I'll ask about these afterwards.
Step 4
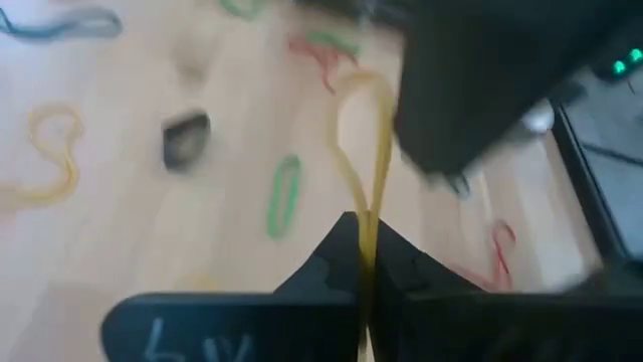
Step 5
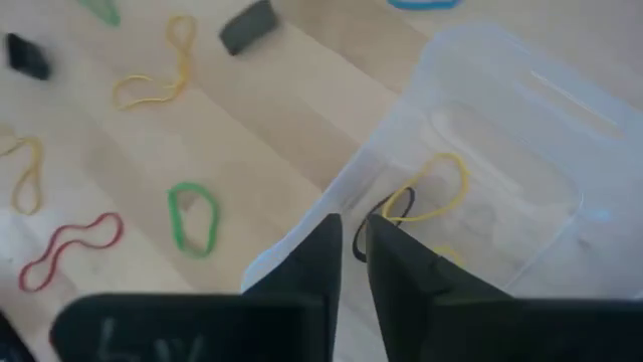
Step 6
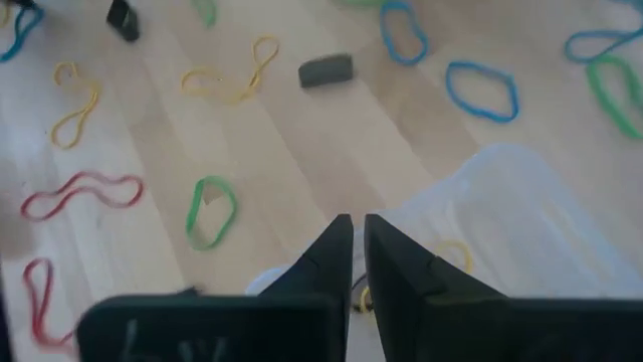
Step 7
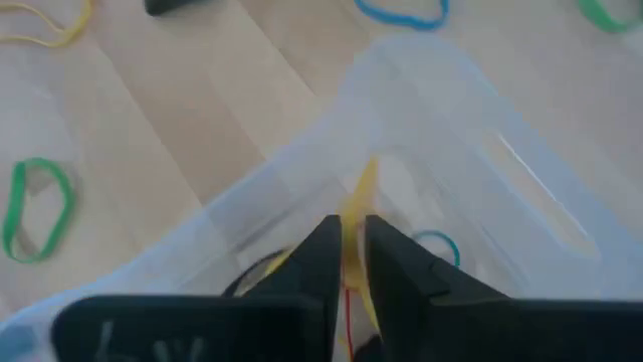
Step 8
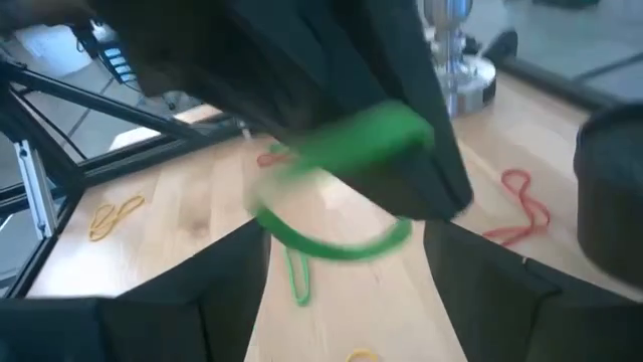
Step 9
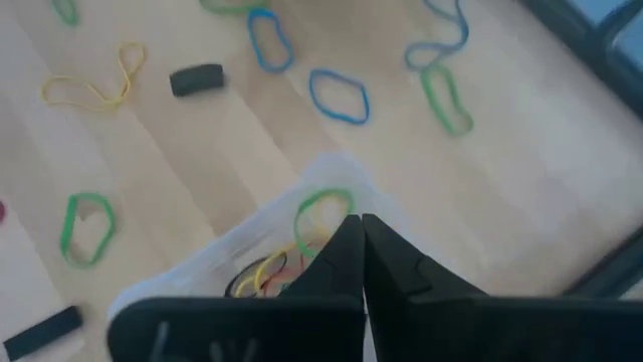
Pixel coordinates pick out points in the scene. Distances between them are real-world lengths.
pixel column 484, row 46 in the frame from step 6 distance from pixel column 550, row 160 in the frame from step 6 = 11.6 centimeters.
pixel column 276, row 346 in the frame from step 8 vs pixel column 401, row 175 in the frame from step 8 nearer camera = Pixel column 401, row 175 in the frame from step 8.
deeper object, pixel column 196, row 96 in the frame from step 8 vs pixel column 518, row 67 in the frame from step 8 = Pixel column 518, row 67 in the frame from step 8.
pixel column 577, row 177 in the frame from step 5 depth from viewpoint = 20.9 centimeters.
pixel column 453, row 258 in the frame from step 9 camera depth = 28.8 centimeters.
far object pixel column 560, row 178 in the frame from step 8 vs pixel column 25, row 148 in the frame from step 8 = Pixel column 25, row 148 in the frame from step 8.
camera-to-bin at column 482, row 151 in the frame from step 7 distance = 17.1 centimeters.
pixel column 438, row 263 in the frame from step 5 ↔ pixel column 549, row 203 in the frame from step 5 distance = 18.8 centimeters.
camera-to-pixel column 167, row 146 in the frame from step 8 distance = 55.8 centimeters.
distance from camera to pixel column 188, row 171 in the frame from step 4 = 27.5 centimeters.
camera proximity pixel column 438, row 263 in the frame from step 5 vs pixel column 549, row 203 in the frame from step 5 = Pixel column 438, row 263 in the frame from step 5.
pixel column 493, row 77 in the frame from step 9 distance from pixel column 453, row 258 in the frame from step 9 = 18.1 centimeters.
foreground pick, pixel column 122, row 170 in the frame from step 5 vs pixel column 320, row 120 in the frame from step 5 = Pixel column 320, row 120 in the frame from step 5.
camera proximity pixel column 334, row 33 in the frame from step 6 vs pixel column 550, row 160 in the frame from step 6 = Pixel column 550, row 160 in the frame from step 6.
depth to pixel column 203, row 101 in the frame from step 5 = 29.4 centimeters.
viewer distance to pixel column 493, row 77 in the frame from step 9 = 32.0 centimeters.
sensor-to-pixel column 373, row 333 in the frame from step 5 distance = 24.0 centimeters.
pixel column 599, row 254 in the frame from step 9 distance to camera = 28.6 centimeters.
